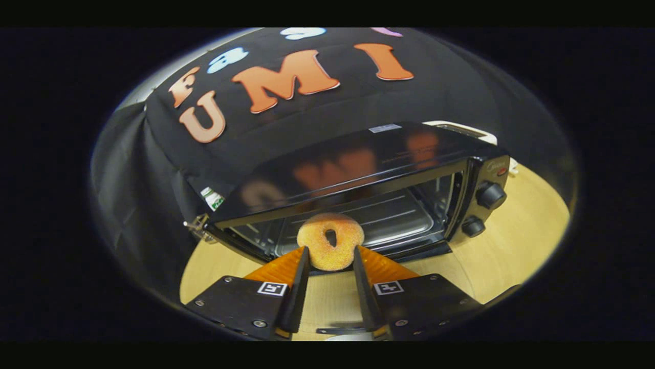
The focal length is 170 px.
The surface at (346,261) appears at a camera distance of 14 cm.
The image puts the toaster oven located at (389,169) at a depth of 14 cm.
From the viewpoint of this photo, the surface at (345,305) is 18 cm away.
The surface at (285,204) has a depth from the camera of 15 cm.
The camera is separated from the surface at (264,258) by 23 cm.
